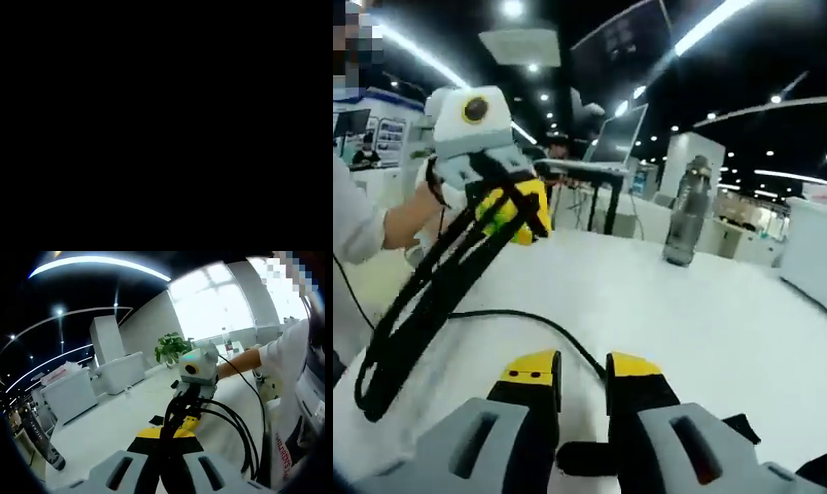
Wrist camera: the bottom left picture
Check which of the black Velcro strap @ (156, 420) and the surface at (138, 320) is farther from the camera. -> surface at (138, 320)
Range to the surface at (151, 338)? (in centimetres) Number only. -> 327.9
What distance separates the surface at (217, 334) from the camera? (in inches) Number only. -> 82.5
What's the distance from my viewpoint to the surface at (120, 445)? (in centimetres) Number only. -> 22.3
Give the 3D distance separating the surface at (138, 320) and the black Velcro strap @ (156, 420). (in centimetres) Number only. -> 378.7
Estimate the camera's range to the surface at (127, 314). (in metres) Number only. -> 3.423
